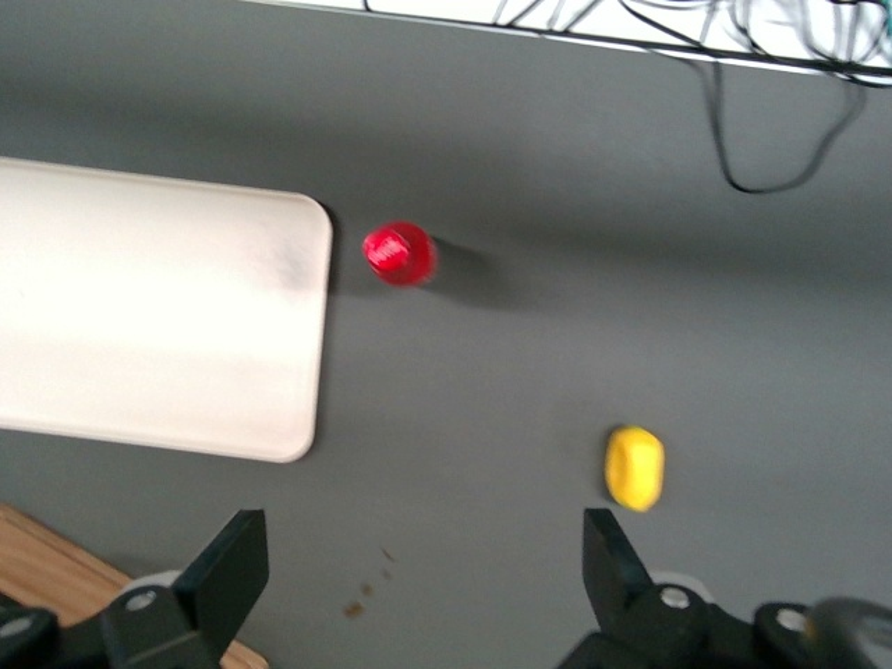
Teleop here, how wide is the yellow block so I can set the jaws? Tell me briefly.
Around 2.2 inches, I'd say.
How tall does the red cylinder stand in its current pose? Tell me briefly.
It stands 7.3 inches high.
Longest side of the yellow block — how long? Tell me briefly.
around 3.2 inches
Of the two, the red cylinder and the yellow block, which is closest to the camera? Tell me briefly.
the red cylinder
